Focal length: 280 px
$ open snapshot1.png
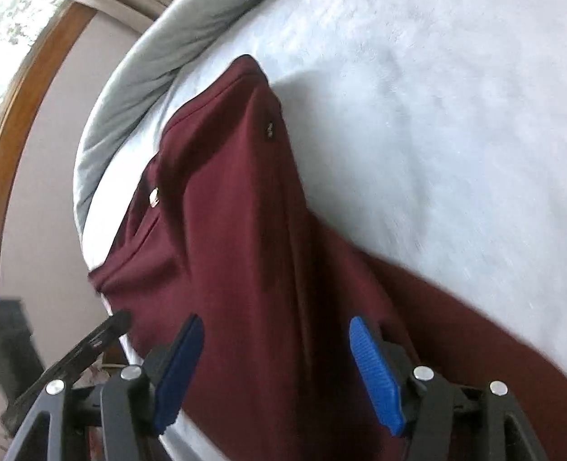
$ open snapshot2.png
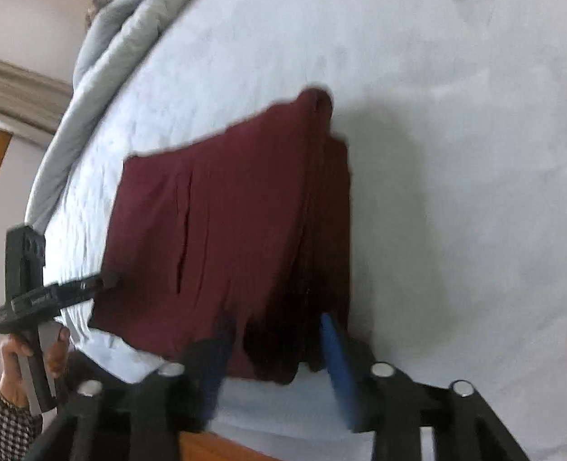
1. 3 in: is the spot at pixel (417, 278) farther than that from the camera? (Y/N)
Y
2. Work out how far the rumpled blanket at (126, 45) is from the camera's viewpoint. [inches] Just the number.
23.0
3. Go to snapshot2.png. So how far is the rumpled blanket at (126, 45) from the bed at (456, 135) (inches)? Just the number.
34.0
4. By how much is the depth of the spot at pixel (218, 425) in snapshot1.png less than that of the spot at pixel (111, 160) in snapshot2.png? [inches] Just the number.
12.4
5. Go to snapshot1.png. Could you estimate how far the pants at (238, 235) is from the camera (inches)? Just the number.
7.6
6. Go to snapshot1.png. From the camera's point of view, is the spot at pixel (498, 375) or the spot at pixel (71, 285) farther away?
spot at pixel (71, 285)
